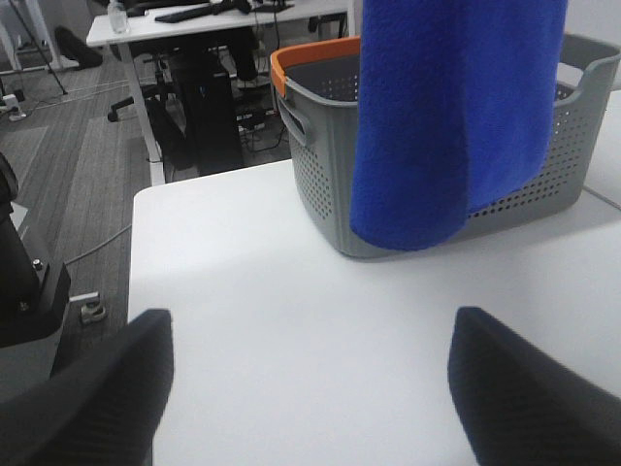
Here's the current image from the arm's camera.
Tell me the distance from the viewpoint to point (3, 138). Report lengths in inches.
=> ~99.3 inches
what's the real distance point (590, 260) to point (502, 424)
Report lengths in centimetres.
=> ~40.3 centimetres
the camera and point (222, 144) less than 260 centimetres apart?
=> Yes
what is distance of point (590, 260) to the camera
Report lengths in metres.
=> ~0.437 metres
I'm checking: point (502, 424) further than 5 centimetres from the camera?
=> Yes
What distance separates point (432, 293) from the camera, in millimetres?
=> ~425 millimetres
